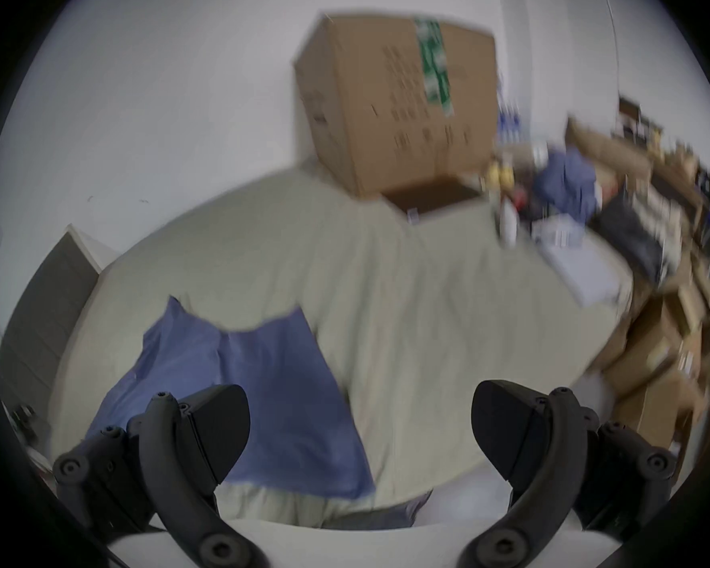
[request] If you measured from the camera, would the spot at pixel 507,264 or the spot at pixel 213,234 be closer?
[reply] Pretty sure it's the spot at pixel 507,264.
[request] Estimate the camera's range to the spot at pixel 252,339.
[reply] Around 13.6 in.
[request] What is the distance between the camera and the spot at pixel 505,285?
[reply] 13.7 in.
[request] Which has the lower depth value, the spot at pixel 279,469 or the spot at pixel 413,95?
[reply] The spot at pixel 279,469.
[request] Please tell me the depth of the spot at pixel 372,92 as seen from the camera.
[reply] Approximately 16.4 in.
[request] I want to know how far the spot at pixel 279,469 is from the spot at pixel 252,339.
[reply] They're about 8.1 in apart.
